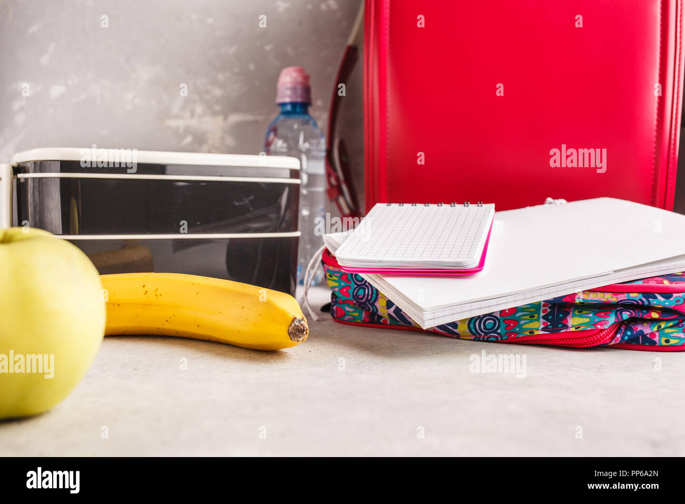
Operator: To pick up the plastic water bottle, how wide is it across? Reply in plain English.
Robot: The physical width of the plastic water bottle comes out to 0.049 metres.
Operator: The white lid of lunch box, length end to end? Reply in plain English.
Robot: The estimate for the length of the white lid of lunch box is 0.183 metres.
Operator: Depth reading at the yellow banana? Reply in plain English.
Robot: The yellow banana is at a depth of 0.446 metres.
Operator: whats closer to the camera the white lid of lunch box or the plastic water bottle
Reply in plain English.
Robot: Of the white lid of lunch box and the plastic water bottle, the lower depth value goes to the white lid of lunch box.
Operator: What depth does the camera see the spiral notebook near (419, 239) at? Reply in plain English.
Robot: Measured from the camera, the spiral notebook near (419, 239) is 0.461 metres away.
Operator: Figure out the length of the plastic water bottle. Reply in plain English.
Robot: Tip to tip, the plastic water bottle measures about 0.193 metres.
